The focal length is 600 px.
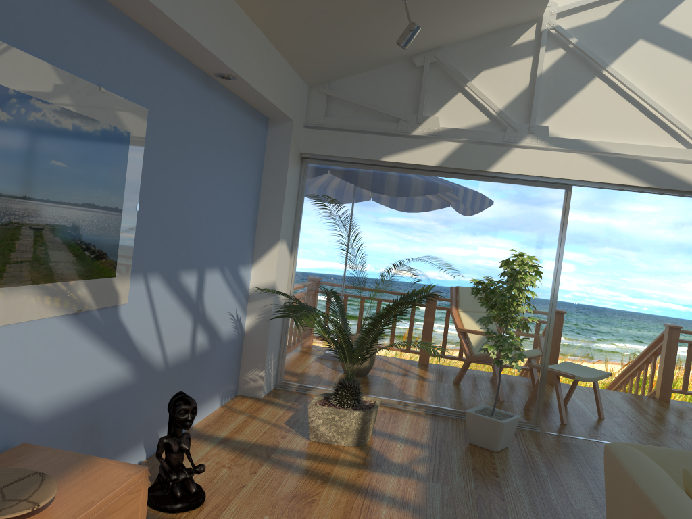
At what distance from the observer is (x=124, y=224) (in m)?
2.78

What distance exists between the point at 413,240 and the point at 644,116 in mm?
2012

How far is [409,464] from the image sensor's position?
3719 mm

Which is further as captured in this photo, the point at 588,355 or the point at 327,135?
the point at 588,355

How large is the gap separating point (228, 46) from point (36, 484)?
233 centimetres

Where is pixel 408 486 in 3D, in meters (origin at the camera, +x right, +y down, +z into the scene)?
(0.35, 1.28, 3.39)

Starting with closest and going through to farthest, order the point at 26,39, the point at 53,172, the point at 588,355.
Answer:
1. the point at 26,39
2. the point at 53,172
3. the point at 588,355

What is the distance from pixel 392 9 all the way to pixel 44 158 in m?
2.51

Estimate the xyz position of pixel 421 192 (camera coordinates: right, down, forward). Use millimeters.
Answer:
(620, -548, 4931)

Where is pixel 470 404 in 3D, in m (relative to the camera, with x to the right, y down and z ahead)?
(1.01, 1.19, 4.90)

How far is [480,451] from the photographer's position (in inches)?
162

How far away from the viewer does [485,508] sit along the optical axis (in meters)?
3.21

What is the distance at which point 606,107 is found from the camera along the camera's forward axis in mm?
4661

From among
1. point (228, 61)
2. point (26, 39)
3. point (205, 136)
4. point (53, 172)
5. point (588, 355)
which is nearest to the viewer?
point (26, 39)

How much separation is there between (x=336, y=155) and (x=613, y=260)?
7.74 m

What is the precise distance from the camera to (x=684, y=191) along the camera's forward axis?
14.8 feet

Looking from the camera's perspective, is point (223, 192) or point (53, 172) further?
point (223, 192)

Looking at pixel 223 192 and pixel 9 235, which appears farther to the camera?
pixel 223 192

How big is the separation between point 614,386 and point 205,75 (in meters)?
7.22

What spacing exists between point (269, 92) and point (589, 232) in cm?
853

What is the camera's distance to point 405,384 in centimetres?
498

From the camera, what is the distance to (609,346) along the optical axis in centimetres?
1084

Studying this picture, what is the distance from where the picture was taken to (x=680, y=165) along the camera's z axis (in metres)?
4.49
